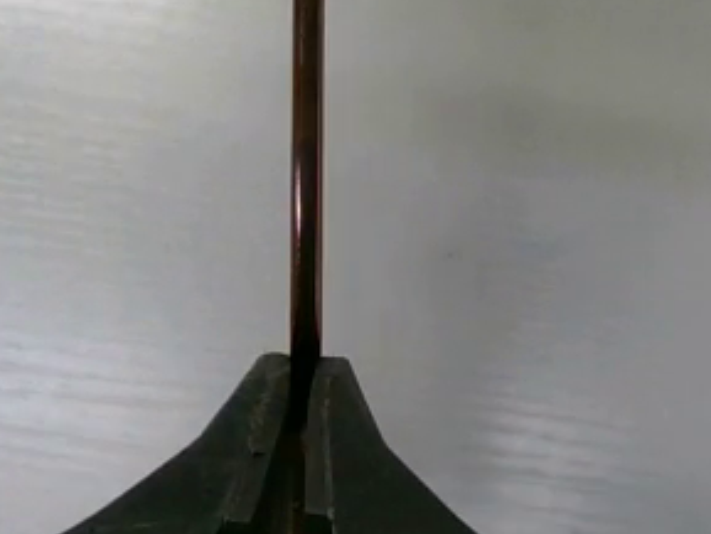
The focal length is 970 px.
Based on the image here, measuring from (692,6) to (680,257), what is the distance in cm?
5.7

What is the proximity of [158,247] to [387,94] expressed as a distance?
0.200 ft

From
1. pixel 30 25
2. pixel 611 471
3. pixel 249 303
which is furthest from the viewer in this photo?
pixel 611 471

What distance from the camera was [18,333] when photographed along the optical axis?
0.219 m

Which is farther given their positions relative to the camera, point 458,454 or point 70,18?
point 458,454

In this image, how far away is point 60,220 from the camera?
0.695ft

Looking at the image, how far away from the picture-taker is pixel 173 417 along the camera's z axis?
229mm

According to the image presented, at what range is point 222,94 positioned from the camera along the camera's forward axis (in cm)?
20.6

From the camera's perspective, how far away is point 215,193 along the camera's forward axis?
21.3 centimetres

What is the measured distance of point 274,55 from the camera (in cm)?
20.4

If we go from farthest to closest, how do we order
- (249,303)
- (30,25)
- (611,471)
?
1. (611,471)
2. (249,303)
3. (30,25)

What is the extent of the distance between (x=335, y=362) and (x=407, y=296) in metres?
0.085

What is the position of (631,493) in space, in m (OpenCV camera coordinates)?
(0.070, 0.057, 0.246)

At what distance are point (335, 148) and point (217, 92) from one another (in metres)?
0.028

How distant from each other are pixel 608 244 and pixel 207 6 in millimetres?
105

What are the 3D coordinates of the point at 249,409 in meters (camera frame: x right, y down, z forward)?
(-0.013, 0.017, 0.117)

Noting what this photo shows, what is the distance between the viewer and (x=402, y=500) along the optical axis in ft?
0.294

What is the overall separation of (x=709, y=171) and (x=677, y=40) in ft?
0.102

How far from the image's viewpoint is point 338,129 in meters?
0.211

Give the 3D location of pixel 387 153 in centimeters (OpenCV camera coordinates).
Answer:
(0.7, -2.5, 21.3)

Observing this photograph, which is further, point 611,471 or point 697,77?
point 611,471

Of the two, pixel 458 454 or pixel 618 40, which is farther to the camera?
pixel 458 454

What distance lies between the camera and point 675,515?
0.817 feet
